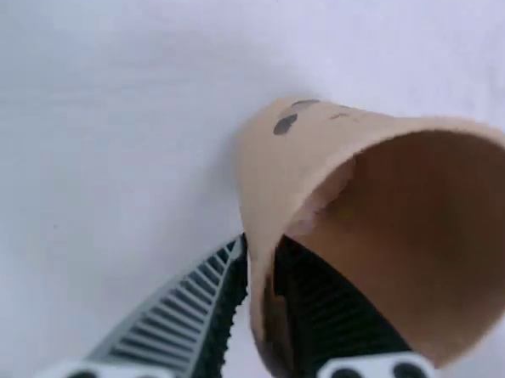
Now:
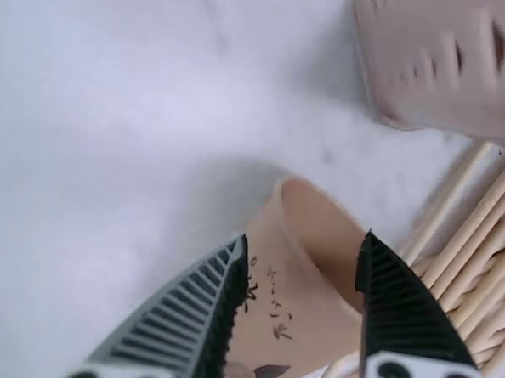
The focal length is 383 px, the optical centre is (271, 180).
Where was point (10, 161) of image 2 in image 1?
out of view
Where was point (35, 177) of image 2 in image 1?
out of view
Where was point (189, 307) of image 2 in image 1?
on the gripper
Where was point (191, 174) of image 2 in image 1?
out of view
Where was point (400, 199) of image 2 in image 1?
out of view
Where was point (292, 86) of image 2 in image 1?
out of view
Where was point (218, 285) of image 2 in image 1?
on the gripper
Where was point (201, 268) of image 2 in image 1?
on the gripper
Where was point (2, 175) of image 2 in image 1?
out of view
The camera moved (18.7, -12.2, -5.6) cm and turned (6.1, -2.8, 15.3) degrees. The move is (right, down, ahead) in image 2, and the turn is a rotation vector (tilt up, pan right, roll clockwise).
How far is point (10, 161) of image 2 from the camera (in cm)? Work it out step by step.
Match in image 1: out of view, so can't triangulate
Estimated depth ≈ 18.8 cm
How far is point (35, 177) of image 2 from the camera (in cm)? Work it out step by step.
Match in image 1: out of view, so can't triangulate
Estimated depth ≈ 19.0 cm
